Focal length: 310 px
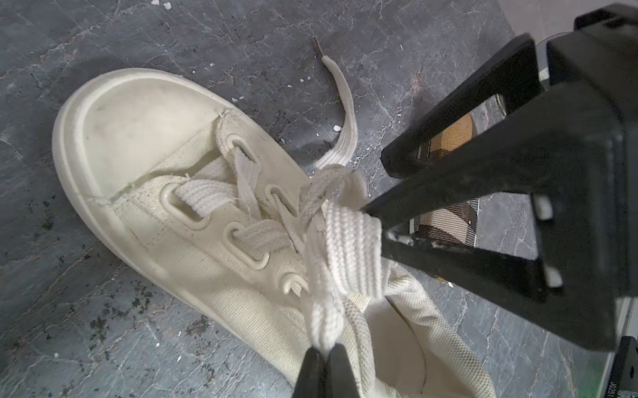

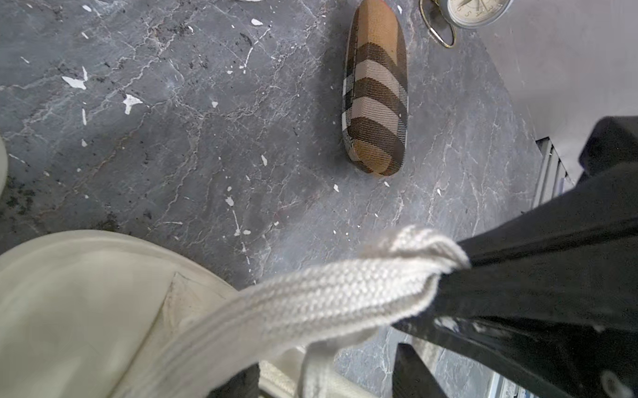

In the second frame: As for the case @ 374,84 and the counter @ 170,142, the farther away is the case.
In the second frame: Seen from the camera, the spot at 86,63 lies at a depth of 162 millimeters.
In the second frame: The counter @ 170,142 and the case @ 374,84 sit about 151 millimeters from each other.
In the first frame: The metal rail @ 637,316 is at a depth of 414 millimeters.
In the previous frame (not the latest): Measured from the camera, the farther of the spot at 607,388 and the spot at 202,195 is the spot at 607,388.
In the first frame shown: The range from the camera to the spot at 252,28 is 241 millimeters.
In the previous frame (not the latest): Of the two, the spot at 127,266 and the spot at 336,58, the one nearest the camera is the spot at 127,266.
